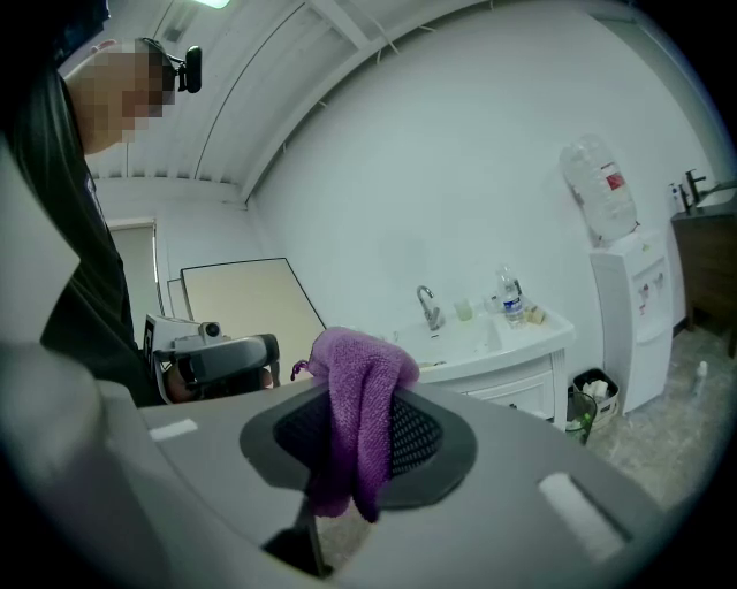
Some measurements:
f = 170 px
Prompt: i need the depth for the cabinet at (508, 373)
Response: 43.4 centimetres

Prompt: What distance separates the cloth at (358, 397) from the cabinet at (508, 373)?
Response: 60.7 centimetres

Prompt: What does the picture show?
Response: A wide-angle view of a purple cloth held up close in a room with a sink, a water dispenser and a person on the left.

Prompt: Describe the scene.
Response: A purple cloth hangs over a dark part of a gray device in the foreground of a white-walled room. Behind it are a white sink with a faucet, a water dispenser with a large bottle on top, and a bin on the floor. A person in dark clothing stands on the left, wearing a device on their head, with their face pixelated.

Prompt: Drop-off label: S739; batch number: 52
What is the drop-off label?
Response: S739

